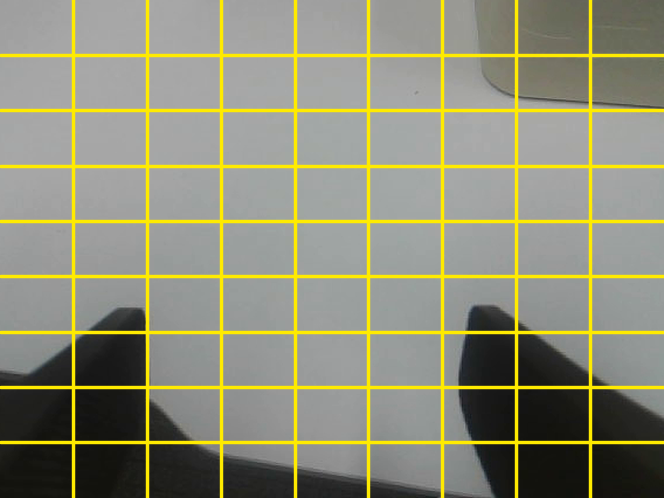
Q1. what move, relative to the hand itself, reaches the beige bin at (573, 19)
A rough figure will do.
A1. 18 cm right, 4 cm up and 29 cm forward

